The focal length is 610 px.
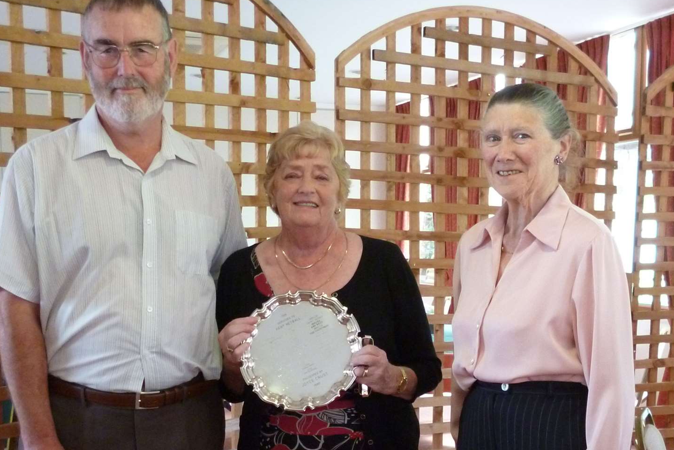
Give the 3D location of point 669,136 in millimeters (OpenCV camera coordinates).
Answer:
(1794, -477, 3304)

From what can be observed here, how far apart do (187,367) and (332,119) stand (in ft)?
26.3

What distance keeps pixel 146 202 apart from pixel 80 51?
1.50 ft

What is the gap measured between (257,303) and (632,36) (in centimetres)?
477

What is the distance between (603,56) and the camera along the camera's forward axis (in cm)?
529

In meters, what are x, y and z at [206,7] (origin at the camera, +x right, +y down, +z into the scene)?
(-0.52, -0.86, 2.41)

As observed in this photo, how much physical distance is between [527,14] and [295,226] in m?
4.04

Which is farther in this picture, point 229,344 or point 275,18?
point 275,18

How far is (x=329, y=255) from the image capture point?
179cm

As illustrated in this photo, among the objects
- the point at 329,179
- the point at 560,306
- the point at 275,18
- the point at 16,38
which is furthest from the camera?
the point at 275,18

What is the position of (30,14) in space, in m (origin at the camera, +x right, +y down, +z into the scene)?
(-2.32, -1.59, 4.57)

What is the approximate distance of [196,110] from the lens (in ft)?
26.4

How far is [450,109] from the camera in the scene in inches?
250

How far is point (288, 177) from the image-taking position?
1.76 meters

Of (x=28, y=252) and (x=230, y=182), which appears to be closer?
(x=28, y=252)

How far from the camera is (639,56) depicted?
428cm

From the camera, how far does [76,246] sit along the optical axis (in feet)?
4.95

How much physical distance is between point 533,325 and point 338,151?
0.73m

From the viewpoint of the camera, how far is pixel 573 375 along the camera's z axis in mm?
1457

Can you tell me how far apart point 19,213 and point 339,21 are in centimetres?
424

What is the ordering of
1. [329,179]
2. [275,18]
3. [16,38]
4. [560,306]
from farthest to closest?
[275,18] > [16,38] > [329,179] > [560,306]

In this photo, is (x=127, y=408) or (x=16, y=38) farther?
(x=16, y=38)

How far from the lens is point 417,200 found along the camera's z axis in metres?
2.87
